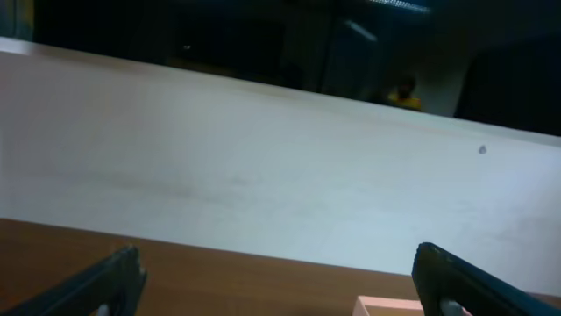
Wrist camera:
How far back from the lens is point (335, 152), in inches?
25 in
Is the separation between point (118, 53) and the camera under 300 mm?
no
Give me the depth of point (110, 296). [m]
0.08 m
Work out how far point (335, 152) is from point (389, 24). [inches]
11 in
